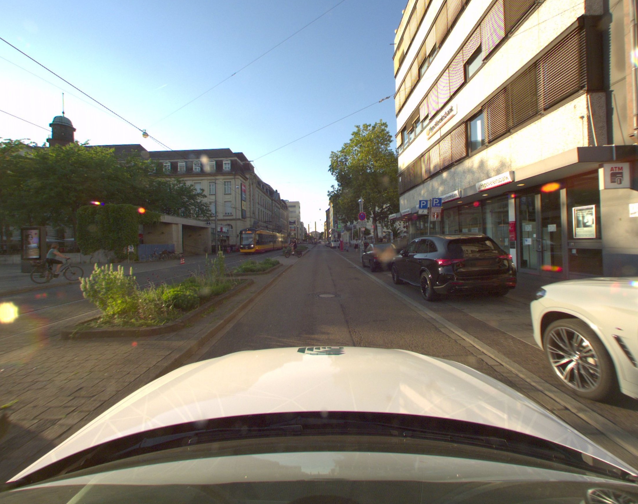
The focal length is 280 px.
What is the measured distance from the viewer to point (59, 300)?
8.31m

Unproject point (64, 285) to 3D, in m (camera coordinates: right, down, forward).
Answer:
(-10.37, 1.34, 11.49)

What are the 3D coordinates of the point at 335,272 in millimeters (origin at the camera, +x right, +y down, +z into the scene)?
(843, 999, 14424)

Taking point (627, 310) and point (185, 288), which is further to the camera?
point (185, 288)

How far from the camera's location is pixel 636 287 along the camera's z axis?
89.4 inches

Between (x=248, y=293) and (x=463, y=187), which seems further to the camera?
(x=463, y=187)

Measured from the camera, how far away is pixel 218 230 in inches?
1805

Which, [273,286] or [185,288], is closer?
[185,288]

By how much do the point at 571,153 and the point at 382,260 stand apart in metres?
7.89

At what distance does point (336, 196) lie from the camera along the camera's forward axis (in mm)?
41932

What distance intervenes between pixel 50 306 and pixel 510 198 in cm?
1518

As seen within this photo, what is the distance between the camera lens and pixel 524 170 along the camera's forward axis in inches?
319

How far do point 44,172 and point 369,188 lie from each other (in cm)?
3256

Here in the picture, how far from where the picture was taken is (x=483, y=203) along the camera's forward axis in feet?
41.7

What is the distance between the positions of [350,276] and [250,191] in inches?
2378

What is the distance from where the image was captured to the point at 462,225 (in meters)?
16.8

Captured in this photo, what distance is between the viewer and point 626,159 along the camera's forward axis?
6483 millimetres

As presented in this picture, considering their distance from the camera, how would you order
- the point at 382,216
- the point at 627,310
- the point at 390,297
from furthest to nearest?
1. the point at 382,216
2. the point at 390,297
3. the point at 627,310

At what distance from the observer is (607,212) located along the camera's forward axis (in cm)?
716

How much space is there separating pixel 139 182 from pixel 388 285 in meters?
38.7

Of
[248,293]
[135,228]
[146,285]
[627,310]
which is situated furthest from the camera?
[135,228]

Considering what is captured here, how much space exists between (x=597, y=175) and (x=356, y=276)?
816 cm

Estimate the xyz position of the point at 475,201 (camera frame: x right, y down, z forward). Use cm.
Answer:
(733, -233, 1324)
